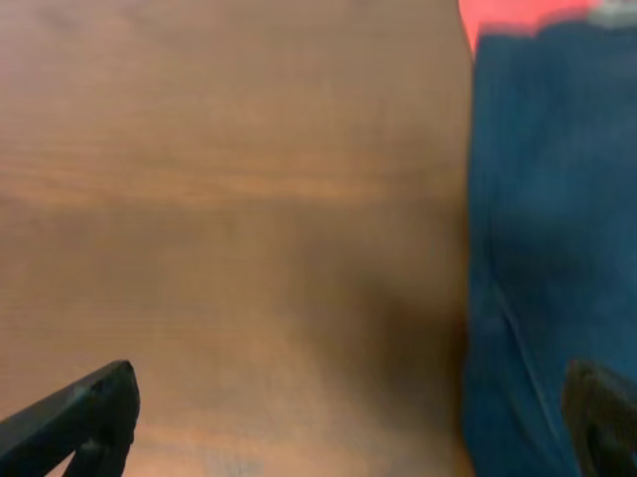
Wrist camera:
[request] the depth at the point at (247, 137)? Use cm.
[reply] 36.6 cm
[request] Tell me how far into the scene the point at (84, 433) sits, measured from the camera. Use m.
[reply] 0.081 m
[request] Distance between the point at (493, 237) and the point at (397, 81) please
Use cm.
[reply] 18.0 cm
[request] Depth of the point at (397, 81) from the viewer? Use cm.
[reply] 38.5 cm
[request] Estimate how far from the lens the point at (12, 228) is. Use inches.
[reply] 13.4 in
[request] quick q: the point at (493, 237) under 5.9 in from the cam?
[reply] no
